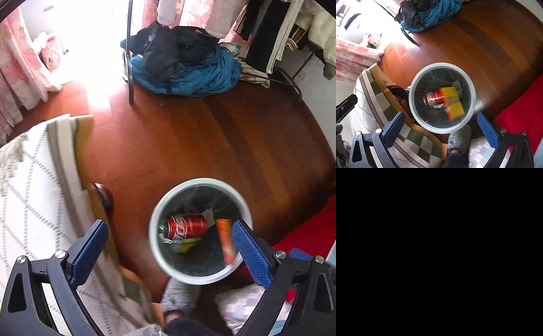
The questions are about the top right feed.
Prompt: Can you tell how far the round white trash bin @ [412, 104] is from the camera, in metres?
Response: Around 0.321 metres.

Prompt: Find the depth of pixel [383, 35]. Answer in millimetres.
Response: Depth: 1067 millimetres.

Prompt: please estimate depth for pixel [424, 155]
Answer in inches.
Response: Close to 10.8 inches.

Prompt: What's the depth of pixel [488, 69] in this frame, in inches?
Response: Estimated at 18.5 inches.

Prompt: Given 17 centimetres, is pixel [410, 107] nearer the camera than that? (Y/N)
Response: N

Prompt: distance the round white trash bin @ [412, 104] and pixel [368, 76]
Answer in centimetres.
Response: They're about 25.0 centimetres apart.

